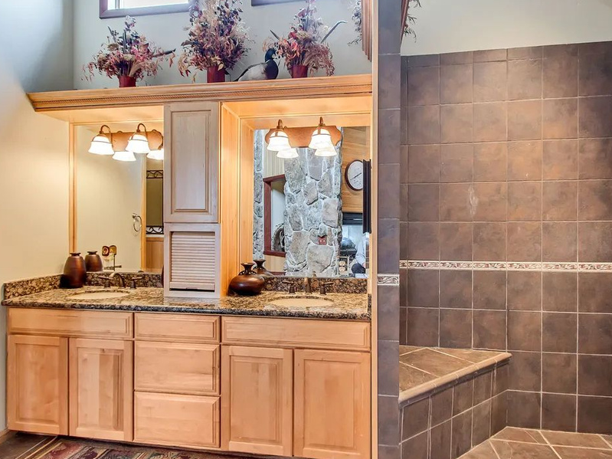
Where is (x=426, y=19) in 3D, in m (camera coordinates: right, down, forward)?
(0.78, -1.35, 2.45)

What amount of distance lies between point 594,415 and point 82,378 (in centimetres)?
297

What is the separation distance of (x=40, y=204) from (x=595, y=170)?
3417 millimetres

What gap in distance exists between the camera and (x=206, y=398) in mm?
2035

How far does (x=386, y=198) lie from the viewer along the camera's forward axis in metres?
1.73

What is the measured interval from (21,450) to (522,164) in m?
3.31

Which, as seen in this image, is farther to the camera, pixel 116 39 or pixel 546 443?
pixel 116 39

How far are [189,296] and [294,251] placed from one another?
70 centimetres

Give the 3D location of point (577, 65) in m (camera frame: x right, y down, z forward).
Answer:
(1.63, -0.98, 2.27)

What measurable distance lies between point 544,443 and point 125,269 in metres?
2.83

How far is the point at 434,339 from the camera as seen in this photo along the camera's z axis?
8.17 feet

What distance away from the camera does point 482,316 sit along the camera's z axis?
7.95ft

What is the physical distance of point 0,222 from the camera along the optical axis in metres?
2.18

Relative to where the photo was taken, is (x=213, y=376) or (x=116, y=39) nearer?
(x=213, y=376)

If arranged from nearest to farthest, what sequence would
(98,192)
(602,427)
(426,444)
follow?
(426,444)
(602,427)
(98,192)

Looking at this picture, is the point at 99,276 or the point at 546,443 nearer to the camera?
the point at 546,443

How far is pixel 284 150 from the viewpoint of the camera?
256 centimetres

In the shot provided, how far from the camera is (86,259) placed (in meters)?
2.70

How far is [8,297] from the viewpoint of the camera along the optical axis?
7.29 ft

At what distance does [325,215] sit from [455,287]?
3.14 ft

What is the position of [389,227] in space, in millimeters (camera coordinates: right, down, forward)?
(380, -11, 1736)

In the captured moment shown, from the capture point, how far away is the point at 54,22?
2.58 meters

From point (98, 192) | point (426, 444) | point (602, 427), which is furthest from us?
point (98, 192)
